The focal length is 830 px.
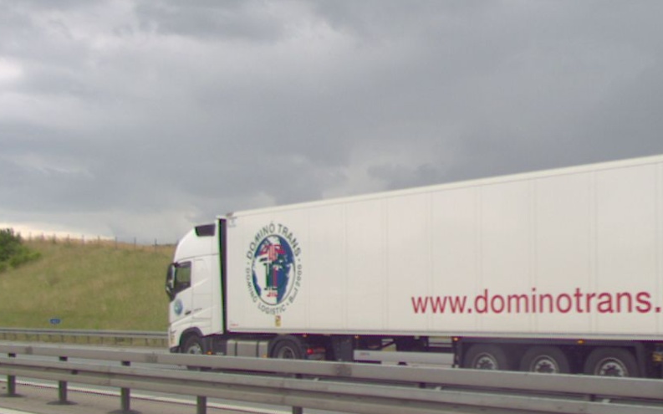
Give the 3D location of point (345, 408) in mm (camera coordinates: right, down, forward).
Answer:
(152, 2087, 8773)

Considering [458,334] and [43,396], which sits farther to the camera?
[43,396]

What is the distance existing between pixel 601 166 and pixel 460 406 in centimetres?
710

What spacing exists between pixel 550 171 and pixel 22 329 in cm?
4510

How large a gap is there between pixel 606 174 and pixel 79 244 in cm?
7015

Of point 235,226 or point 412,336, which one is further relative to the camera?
point 235,226

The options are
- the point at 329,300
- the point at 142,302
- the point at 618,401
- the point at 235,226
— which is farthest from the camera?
the point at 142,302

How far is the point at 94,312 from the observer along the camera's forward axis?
5099cm

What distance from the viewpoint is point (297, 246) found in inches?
750

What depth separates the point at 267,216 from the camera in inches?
791

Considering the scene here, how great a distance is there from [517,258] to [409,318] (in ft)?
9.30

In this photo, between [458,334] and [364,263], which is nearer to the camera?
[458,334]

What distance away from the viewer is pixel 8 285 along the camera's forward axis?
71214 millimetres

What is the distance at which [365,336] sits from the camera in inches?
685

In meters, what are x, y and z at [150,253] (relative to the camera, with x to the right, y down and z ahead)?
(-13.30, 3.44, 63.88)

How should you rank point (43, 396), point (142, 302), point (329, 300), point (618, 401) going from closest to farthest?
point (618, 401), point (43, 396), point (329, 300), point (142, 302)

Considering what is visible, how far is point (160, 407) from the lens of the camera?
49.6ft

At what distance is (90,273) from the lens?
6391 centimetres

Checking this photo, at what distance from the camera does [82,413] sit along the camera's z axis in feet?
42.6

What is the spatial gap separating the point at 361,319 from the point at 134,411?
5383 millimetres

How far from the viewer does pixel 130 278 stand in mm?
58002

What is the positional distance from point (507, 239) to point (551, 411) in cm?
797

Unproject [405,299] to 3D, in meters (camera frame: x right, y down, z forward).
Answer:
(1.48, 1.80, 16.58)
